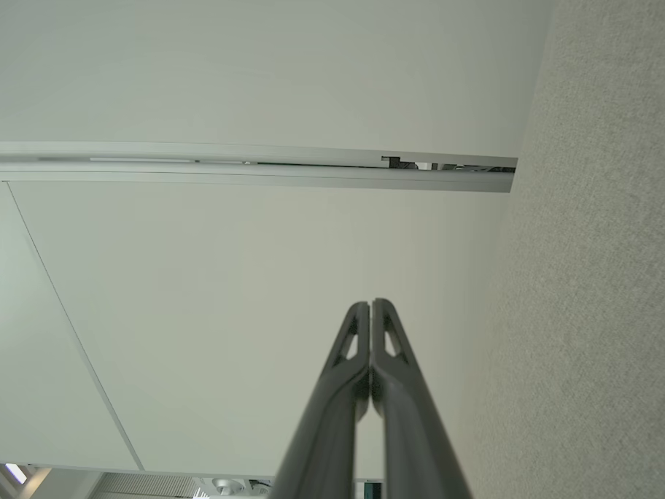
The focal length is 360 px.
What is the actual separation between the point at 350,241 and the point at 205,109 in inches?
13.72

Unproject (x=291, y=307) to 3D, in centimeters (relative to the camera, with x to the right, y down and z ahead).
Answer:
(-9.1, 13.0, 81.3)

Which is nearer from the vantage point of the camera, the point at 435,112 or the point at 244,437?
the point at 435,112

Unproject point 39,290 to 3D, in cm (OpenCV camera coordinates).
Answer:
(-64.4, 9.2, 83.8)

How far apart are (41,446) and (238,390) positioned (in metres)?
0.674

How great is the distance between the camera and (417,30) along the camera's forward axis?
0.587 metres

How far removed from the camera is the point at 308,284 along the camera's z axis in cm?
78.9

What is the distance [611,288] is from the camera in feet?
0.614

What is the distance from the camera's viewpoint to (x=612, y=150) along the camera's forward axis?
0.657 ft

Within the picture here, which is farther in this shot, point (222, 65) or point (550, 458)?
point (222, 65)

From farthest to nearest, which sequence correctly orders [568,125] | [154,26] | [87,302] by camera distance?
[87,302] > [154,26] > [568,125]

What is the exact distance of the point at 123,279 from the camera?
0.818m

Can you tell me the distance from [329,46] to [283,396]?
79.3cm

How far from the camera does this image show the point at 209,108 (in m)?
0.672

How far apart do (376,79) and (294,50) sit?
140 mm

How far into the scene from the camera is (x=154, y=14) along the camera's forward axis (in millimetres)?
622

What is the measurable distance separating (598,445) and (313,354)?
725 mm

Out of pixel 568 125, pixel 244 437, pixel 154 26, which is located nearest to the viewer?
pixel 568 125

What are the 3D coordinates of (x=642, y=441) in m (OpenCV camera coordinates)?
(0.152, 0.094, 0.152)

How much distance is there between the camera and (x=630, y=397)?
0.163 meters

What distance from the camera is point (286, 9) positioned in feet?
1.963

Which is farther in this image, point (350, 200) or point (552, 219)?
point (350, 200)

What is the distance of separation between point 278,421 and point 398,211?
2.192 ft
